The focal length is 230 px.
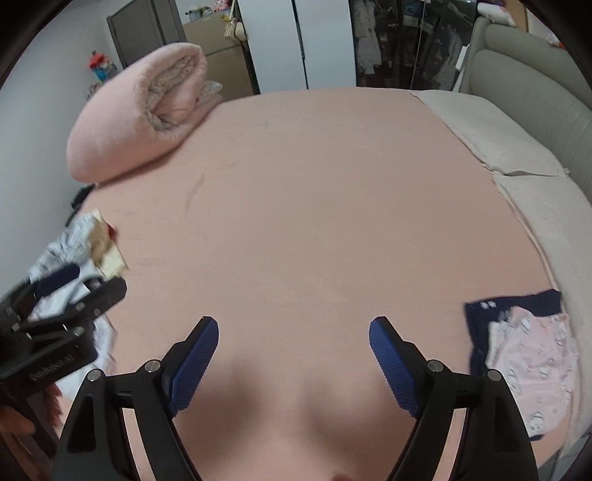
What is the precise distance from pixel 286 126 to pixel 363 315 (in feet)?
2.00

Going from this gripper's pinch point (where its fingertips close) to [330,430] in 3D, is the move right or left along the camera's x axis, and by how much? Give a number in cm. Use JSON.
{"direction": "right", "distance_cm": 4.4}

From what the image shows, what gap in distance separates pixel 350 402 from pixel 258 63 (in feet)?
6.63

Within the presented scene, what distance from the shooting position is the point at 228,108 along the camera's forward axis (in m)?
0.87

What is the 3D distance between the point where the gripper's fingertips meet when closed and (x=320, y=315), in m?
0.19

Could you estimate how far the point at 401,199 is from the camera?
40.6 cm

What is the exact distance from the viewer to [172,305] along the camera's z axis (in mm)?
347

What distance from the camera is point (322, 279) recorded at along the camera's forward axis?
340mm

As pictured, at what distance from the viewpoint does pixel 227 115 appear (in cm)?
80.4

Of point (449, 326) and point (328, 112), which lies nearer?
point (449, 326)

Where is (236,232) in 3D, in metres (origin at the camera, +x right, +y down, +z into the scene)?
(-0.107, -0.034, 0.416)

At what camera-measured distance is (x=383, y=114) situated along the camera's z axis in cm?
63.7

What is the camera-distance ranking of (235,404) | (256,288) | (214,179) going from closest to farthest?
(235,404) < (256,288) < (214,179)

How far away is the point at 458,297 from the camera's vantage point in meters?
0.28

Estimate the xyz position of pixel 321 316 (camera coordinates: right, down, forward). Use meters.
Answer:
(0.038, 0.092, 0.308)

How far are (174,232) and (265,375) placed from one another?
1.149 ft

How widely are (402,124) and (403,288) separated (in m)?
0.56

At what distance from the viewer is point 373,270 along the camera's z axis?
33.4 centimetres

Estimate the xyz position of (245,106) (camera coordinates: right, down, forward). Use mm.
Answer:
(-216, -629, 838)

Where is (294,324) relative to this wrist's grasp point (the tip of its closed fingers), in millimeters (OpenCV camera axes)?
(-1, 65, 178)

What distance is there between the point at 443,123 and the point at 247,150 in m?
0.68

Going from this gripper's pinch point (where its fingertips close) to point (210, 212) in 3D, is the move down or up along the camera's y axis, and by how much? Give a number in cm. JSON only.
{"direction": "up", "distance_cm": 11.9}

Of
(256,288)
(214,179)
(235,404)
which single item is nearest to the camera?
(235,404)

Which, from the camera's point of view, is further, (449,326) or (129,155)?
(129,155)

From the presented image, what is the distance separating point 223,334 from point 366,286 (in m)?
0.22

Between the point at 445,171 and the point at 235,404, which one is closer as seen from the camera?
the point at 235,404

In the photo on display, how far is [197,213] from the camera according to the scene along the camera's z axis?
0.47 metres
